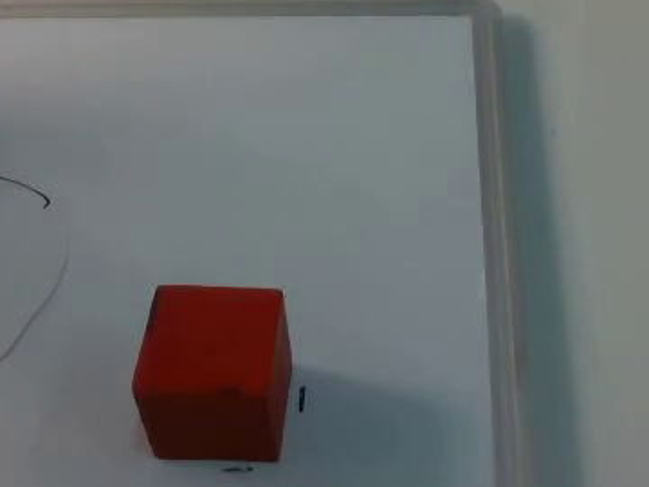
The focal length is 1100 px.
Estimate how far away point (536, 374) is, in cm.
45.7
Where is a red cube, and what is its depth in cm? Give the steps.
Position in the image: (215, 363)
Opposite edges: (210, 458), (215, 287)
Apparent size = √((215 - 210)² + (458 - 287)²) = 171 px
Real size ≈ 6.6 cm
Distance = focal length × real size / apparent size = 1100 × 6.6 / 171 = 42.5 cm
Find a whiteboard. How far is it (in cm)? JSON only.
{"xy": [294, 154], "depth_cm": 54.2}
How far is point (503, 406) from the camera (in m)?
0.443
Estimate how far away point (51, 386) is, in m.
0.453
